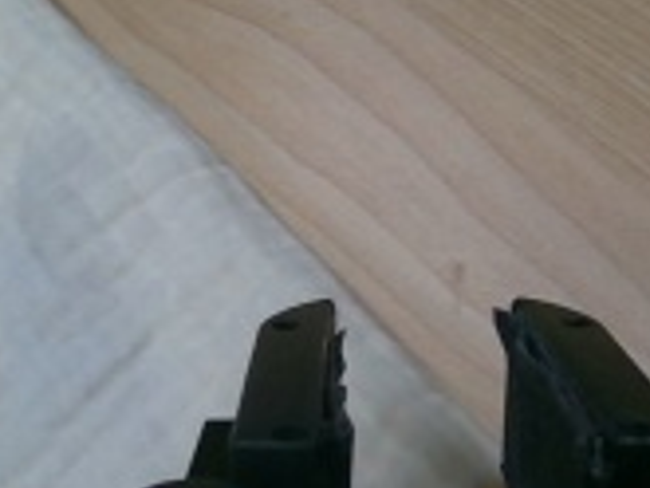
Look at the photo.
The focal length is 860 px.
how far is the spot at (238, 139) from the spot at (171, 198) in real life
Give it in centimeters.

Just about 1.8 cm.

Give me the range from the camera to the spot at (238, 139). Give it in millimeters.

It's 174 mm away.

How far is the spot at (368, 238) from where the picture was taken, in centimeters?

15.8 cm from the camera.

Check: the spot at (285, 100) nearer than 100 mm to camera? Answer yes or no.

No.

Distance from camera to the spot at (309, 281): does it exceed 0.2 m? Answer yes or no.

No.

